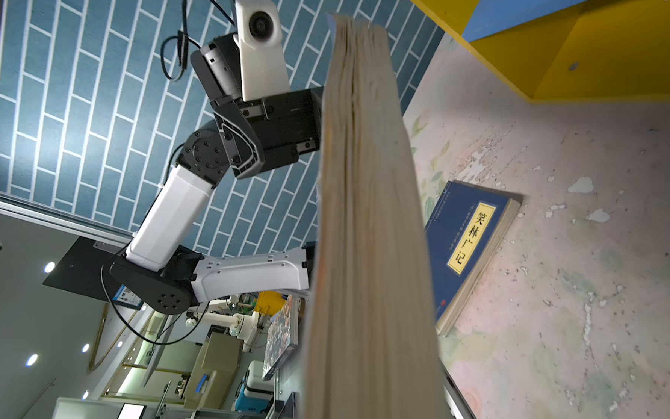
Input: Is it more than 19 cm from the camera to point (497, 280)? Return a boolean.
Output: true
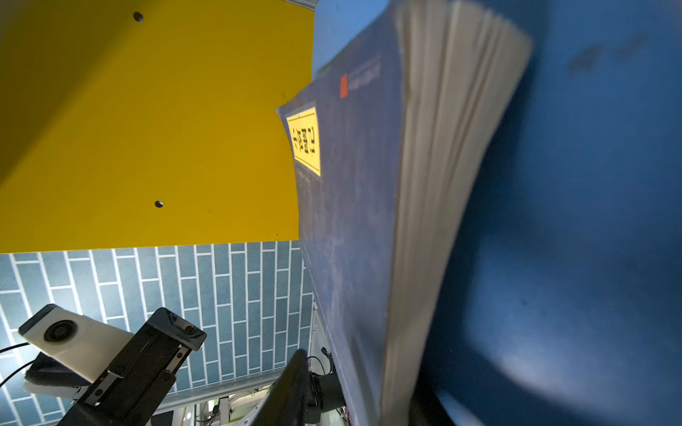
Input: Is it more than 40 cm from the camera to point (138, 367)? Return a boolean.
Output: false
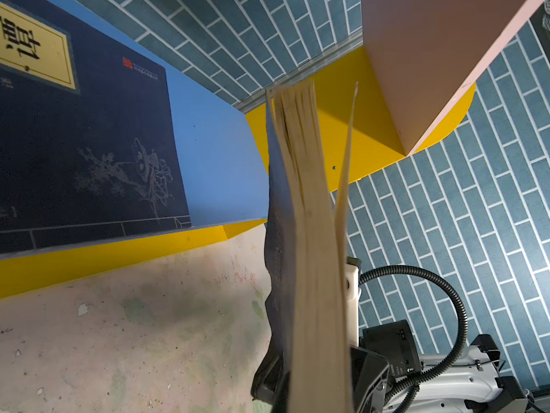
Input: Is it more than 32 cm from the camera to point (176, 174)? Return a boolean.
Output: false
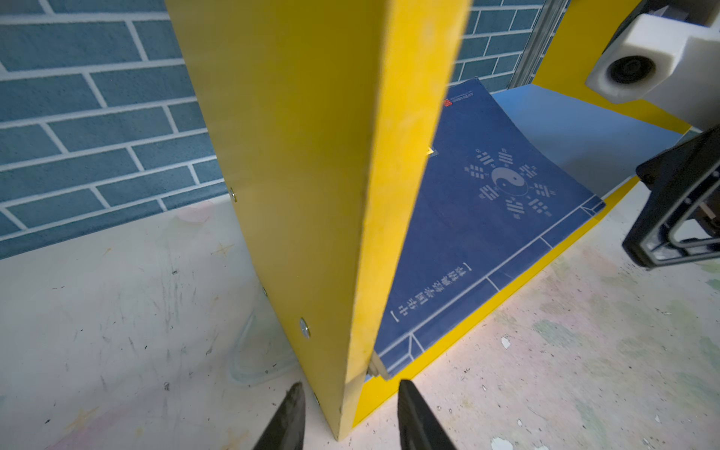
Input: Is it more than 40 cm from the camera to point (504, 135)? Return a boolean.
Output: false
